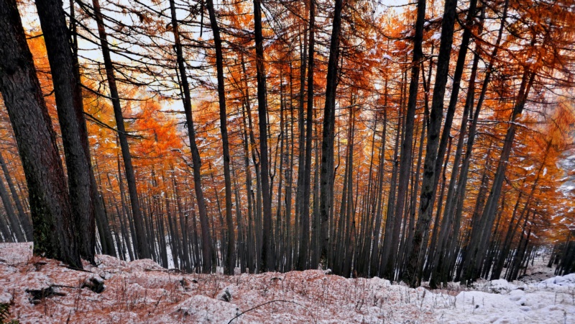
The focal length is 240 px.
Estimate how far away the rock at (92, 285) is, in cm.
368.7
